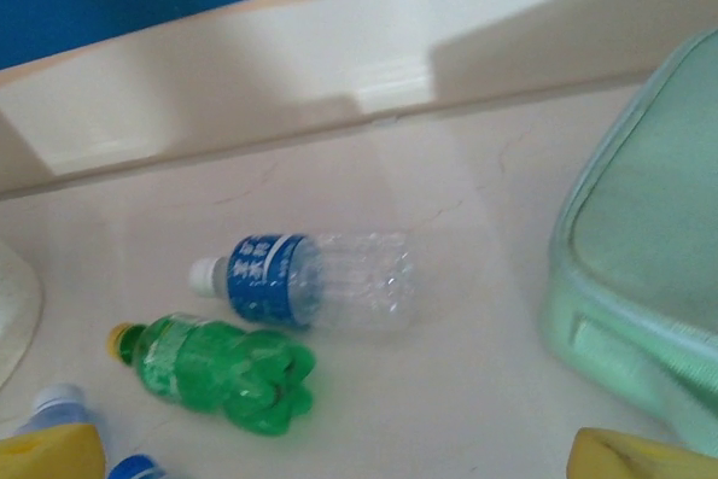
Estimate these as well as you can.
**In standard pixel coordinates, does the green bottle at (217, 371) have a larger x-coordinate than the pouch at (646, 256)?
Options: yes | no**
no

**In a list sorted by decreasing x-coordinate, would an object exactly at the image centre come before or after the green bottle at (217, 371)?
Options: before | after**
before

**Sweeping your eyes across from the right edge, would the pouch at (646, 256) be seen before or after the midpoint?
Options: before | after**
before

